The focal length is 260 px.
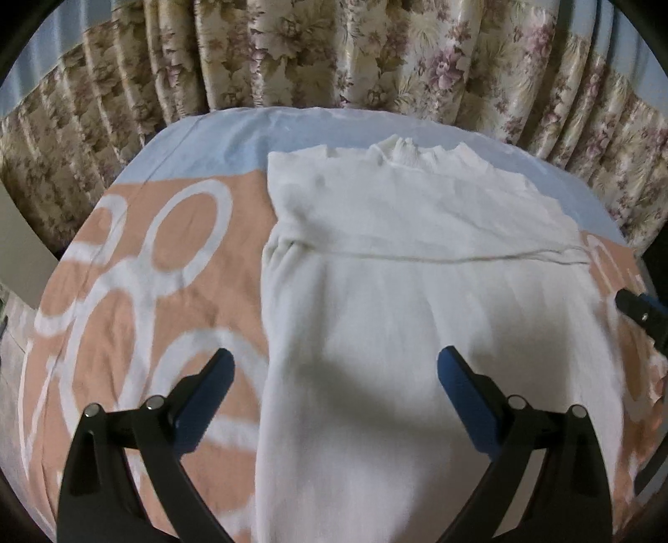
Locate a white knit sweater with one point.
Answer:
(417, 301)

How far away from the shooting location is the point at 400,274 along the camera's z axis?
0.672 feet

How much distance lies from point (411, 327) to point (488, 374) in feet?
0.240

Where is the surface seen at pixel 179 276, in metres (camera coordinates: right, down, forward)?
(-0.136, 0.004, 0.197)

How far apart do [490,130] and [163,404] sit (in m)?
0.810

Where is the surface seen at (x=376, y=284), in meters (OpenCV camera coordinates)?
(0.033, 0.010, 0.197)

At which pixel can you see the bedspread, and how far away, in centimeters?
(175, 267), 20.1 centimeters

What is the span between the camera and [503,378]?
154mm

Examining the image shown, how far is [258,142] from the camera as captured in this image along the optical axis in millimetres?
325

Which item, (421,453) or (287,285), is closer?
(421,453)

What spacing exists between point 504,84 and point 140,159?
823 millimetres

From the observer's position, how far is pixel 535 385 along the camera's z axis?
0.484 ft

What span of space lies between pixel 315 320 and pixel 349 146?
0.853ft

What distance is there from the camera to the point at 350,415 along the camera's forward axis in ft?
0.460

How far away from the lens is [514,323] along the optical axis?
7.08 inches

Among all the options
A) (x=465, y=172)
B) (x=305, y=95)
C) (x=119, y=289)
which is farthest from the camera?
(x=305, y=95)

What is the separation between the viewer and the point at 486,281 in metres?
0.204

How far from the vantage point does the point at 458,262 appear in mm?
215

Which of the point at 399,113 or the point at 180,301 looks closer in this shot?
the point at 180,301
